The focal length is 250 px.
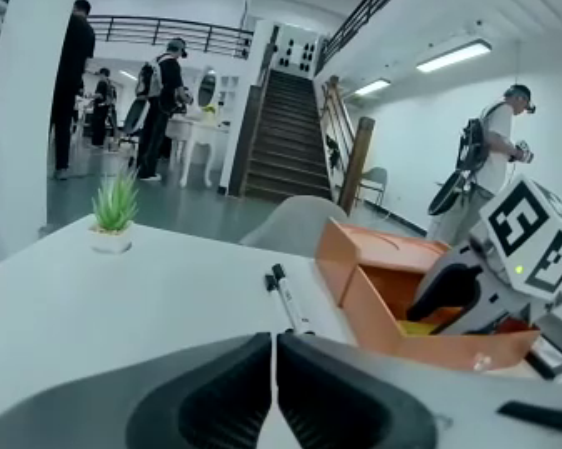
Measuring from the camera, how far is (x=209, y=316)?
0.813 ft

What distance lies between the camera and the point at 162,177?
2946 mm

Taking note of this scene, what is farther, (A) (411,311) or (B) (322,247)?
(B) (322,247)

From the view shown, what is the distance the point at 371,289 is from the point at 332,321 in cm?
6.5

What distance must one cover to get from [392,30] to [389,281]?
347.8 centimetres

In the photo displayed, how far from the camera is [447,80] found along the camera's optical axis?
9.371ft

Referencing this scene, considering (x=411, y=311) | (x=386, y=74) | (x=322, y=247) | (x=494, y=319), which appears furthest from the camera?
(x=386, y=74)

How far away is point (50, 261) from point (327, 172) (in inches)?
145.33

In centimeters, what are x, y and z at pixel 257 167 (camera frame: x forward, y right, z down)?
(343.6, -32.5, -79.2)

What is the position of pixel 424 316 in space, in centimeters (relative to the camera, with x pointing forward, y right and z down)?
(28.4, 17.8, 11.6)

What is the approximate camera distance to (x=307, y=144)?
13.418ft

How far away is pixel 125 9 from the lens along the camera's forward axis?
421.5cm

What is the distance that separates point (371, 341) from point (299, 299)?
10.6 cm

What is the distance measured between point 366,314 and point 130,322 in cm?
23.4

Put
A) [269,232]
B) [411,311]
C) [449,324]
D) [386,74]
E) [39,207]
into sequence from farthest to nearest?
[386,74]
[39,207]
[269,232]
[411,311]
[449,324]

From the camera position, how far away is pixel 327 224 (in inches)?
16.20

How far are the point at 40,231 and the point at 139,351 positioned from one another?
1.546m

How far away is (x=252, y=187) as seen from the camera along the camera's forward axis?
320.4 centimetres

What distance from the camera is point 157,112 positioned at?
2.442 meters

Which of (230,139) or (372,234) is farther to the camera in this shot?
(230,139)

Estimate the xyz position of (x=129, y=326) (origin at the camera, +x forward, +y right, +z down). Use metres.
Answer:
(0.202, -0.138, 0.095)

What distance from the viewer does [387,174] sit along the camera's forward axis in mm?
4223
